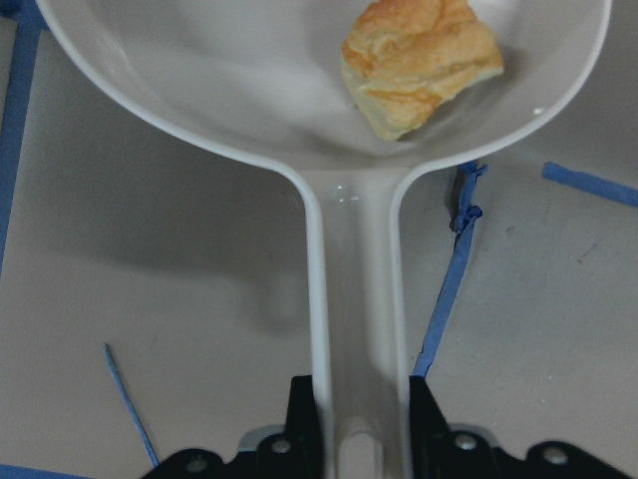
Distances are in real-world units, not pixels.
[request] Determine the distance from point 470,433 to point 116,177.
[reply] 7.7 inches or so.
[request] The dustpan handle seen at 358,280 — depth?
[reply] Maybe 5.8 inches.
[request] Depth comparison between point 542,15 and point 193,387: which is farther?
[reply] Point 193,387 is further away.
